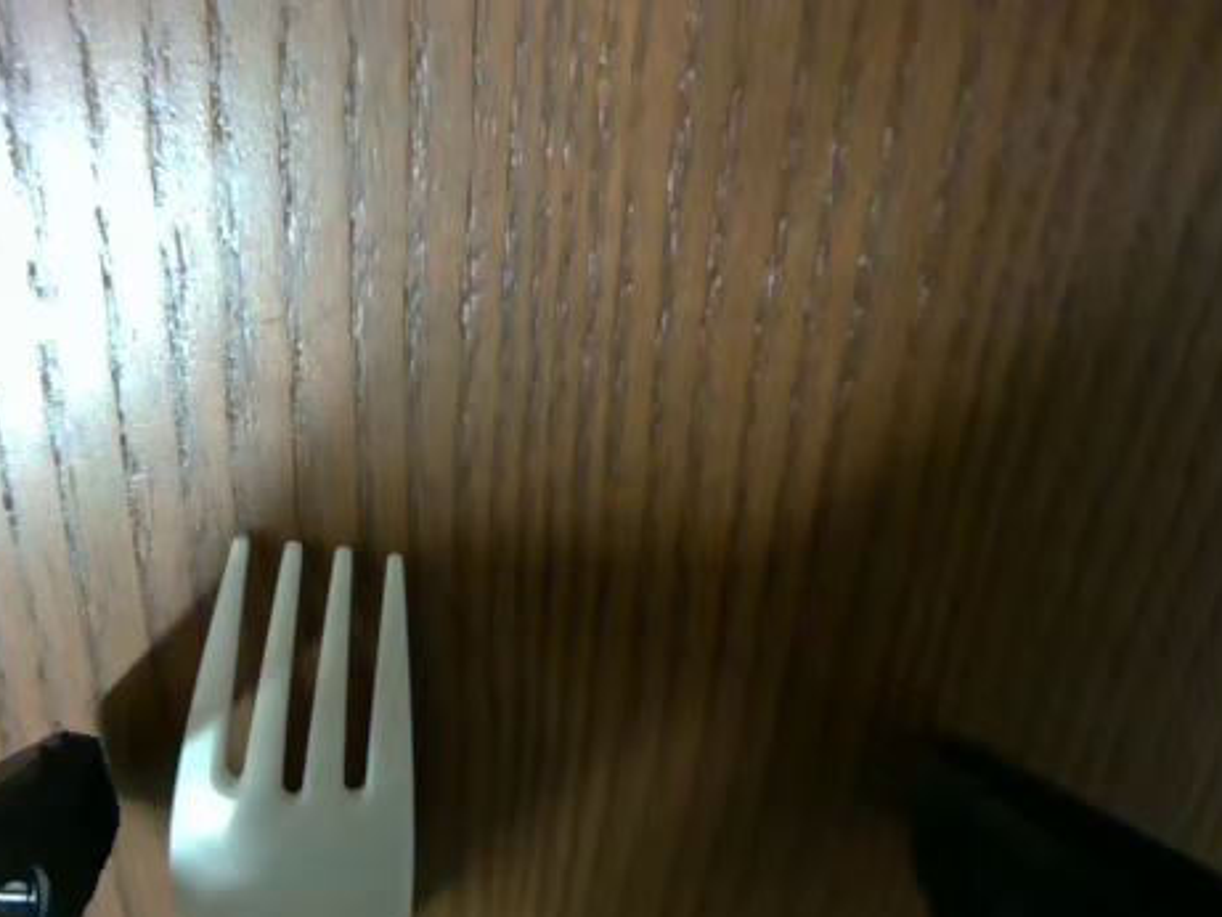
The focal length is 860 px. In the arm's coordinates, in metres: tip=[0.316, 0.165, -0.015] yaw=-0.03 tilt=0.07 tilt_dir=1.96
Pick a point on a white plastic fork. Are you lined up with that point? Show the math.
White plastic fork: pixel (290, 862)
Where the gripper would land: (490, 757)
Error right in the image: about -0.020 m
Error up in the image: about -0.003 m
Image right, in the arm's axes = (cos(yaw), sin(yaw)) = (cos(-0.03), sin(-0.03)) = (1.000, -0.030)
Image up, in the arm's axes = (-sin(yaw), cos(yaw)) = (0.030, 1.000)
Move = error right * image right + error up * image up = -0.020 * (1.000, -0.030) + (-0.003) * (0.030, 1.000) = (-0.020, -0.002) m
New position = tip + move = (0.316, 0.165) + (-0.020, -0.002) = (0.296, 0.163) m
Length of the move = sqrt((-0.020)^2 + (-0.002)^2) = 0.02010 m
Lined up (within 0.02 m)? 0.02010 >= 0.02, so no
